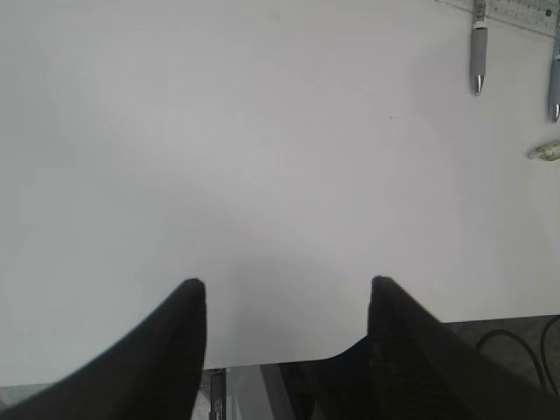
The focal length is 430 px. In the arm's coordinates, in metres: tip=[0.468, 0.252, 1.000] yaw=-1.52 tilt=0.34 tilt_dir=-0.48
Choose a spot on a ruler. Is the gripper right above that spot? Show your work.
Ruler: pixel (534, 15)
Spot straight below the gripper: (234, 212)
Gap right in the picture ≈ 0.260 m
Gap up in the picture ≈ 0.170 m
Picture right, in the arm's axes = (cos(yaw), sin(yaw)) = (cos(-1.52), sin(-1.52)) = (0.051, -0.999)
Picture up, in the arm's axes = (-sin(yaw), cos(yaw)) = (0.999, 0.051)
Move = gap right * picture right + gap up * picture up = 0.260 * (0.051, -0.999) + 0.170 * (0.999, 0.051) = (0.183, -0.251) m
Target = tip + move = (0.468, 0.252) + (0.183, -0.251) = (0.651, 0.001) m
Distance to move = sqrt(0.183^2 + (-0.251)^2) = 0.311 m
Lined up (within 0.02 m)? 0.311 >= 0.02, so no
